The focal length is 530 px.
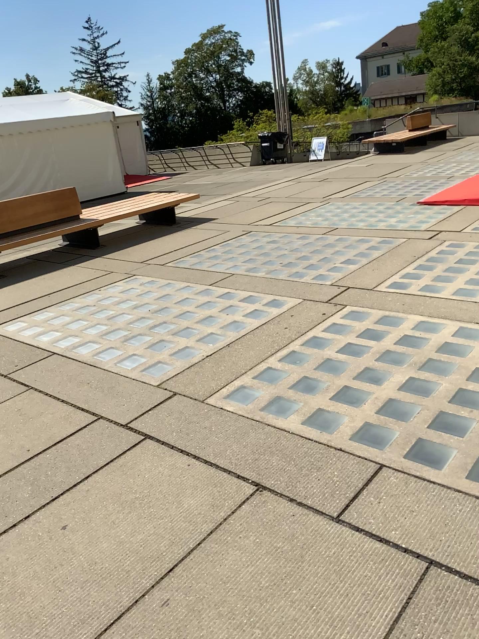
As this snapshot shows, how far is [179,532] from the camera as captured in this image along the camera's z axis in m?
2.08

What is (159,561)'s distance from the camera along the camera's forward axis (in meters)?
1.95

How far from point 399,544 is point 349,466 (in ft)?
1.52

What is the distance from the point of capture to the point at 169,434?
276 centimetres

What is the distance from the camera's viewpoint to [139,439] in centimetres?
275

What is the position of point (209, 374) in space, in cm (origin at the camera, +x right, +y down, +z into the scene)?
(-18, 39, 335)

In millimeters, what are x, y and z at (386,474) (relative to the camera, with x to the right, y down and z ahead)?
(625, 681, 2234)

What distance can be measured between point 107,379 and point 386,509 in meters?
2.01

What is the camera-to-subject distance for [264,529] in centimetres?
205

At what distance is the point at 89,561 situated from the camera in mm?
1990

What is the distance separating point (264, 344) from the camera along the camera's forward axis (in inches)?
147

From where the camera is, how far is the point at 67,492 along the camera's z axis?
7.86 ft

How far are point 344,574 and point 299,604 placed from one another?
0.19 m

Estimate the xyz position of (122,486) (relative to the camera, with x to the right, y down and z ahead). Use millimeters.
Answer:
(-523, 784, 2387)

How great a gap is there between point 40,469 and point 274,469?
3.78 ft

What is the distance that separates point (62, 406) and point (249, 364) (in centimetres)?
118

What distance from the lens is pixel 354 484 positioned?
7.25 feet
